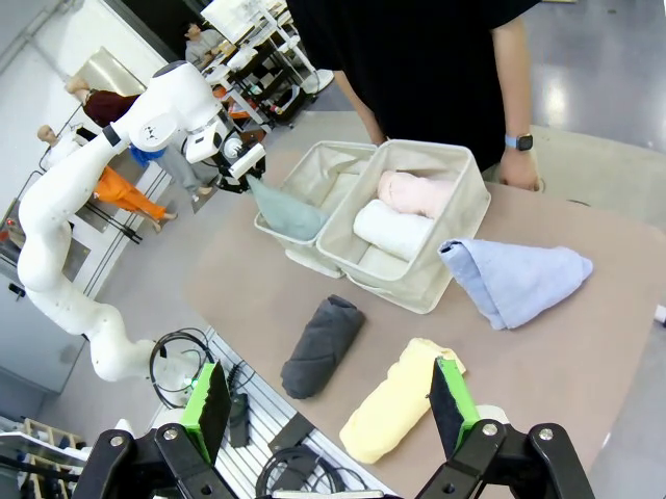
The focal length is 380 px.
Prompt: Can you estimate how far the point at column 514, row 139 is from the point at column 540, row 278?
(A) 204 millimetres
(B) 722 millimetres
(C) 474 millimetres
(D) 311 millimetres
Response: D

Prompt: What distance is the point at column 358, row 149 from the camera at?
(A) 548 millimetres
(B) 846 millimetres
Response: B

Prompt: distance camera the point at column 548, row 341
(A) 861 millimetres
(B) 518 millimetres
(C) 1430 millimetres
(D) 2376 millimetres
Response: B

